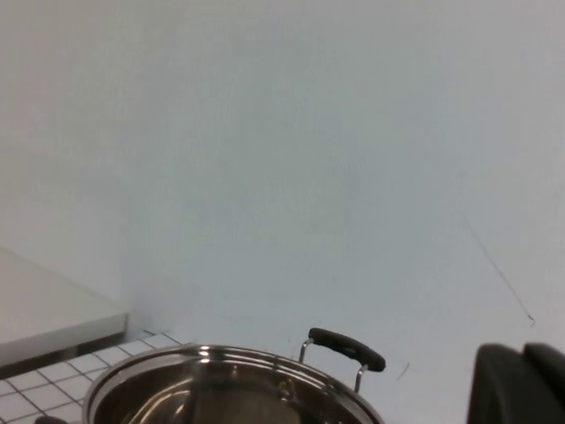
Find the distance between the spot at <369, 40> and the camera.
678 mm.

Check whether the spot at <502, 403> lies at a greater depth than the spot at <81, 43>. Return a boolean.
False

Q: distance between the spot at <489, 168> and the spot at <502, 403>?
555 mm.

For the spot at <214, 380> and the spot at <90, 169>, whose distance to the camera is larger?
The spot at <90, 169>.

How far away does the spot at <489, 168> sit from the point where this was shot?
618 mm.

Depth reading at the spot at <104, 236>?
932 mm.

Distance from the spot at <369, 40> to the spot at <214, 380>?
398 mm.

